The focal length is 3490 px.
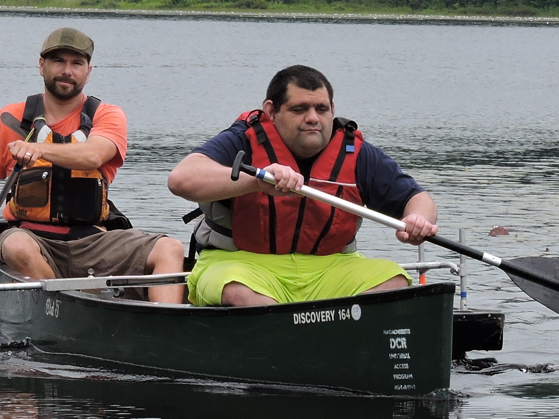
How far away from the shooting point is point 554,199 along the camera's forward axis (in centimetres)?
2892

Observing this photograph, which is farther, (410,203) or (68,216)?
(68,216)

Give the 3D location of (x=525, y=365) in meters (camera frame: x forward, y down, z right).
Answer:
(15.68, 0.70, 1.10)

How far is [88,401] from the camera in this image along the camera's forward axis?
14139mm

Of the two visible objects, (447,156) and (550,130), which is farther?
(550,130)

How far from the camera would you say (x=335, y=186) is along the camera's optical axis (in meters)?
13.9

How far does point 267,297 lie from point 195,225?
11.6 m

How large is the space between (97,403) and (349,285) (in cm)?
112

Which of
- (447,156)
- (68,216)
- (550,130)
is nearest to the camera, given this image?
(68,216)

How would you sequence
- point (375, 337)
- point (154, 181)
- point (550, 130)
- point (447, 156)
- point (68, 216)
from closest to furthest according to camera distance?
point (375, 337) → point (68, 216) → point (154, 181) → point (447, 156) → point (550, 130)

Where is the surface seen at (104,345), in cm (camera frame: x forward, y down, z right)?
(1539, 60, -77)

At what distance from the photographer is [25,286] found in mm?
15537

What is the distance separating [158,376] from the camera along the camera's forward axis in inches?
590

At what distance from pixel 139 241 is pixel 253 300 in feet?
7.89

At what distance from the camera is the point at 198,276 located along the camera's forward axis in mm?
14409

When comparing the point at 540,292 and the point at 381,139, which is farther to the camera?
the point at 381,139

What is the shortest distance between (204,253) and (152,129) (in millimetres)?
29885

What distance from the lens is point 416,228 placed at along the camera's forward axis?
1310 centimetres

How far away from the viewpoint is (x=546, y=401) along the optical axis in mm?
14120

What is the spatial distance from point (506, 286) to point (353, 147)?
624cm

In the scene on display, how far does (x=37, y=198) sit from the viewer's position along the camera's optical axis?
16205mm

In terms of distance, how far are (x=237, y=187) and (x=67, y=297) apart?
2385 millimetres

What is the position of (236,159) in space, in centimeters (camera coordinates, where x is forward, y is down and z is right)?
(1288, -18, -16)
